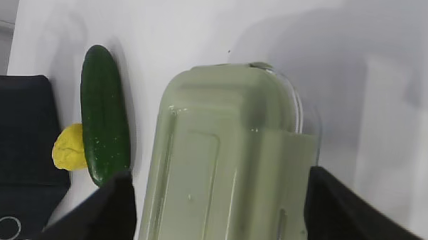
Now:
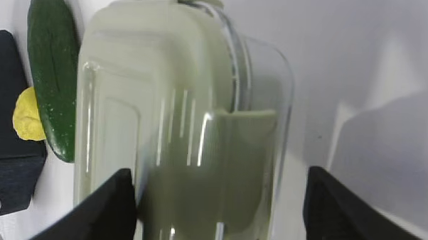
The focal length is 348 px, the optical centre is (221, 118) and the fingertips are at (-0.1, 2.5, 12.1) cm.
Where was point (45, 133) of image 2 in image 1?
[88, 161]
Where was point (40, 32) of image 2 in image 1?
[93, 80]
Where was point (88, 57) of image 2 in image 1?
[172, 101]
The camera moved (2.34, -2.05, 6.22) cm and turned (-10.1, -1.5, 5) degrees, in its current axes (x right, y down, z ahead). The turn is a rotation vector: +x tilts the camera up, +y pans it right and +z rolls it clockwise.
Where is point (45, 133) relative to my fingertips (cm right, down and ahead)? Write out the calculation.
In image 1: (88, 161)
Lens distortion: small
Without the rotation = (88, 161) rotated by (10.1, 1.5, -5) degrees = (101, 110)
Disparity in x = 101 - 45 = 56 px
Pixels from centre = 101 - 221 = -120 px
Depth = (focal length * move right - pixels from centre * move ahead) / disparity = (348 * 2.34 - (-120) * 6.22) / 56 = (814.32 - (-746.4)) / 56 = 1560.72 / 56 = 27.9 cm
Right of the camera ≈ -13.9 cm
Down from the camera ≈ 1.2 cm
From the fingertips = (right, down, depth) - fingertips = (-13.9, 1.2, 27.9) - (-0.1, 2.5, 12.1) = (-13.8, -1.3, 15.8) cm
Between the fingers? no
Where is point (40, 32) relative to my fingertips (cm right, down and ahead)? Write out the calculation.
In image 1: (93, 80)
Lens distortion: small
Without the rotation = (93, 80) rotated by (10.1, 1.5, -5) degrees = (94, 28)
Disparity in x = 94 - 40 = 54 px
Pixels from centre = 94 - 221 = -127 px
Depth = (focal length * move right - pixels from centre * move ahead) / disparity = (348 * 2.34 - (-127) * 6.22) / 54 = (814.32 - (-789.94)) / 54 = 1604.26 / 54 = 29.7 cm
Right of the camera ≈ -15.3 cm
Down from the camera ≈ -7.3 cm
From the fingertips = (right, down, depth) - fingertips = (-15.3, -7.3, 29.7) - (-0.1, 2.5, 12.1) = (-15.2, -9.8, 17.6) cm
Between the fingers? no
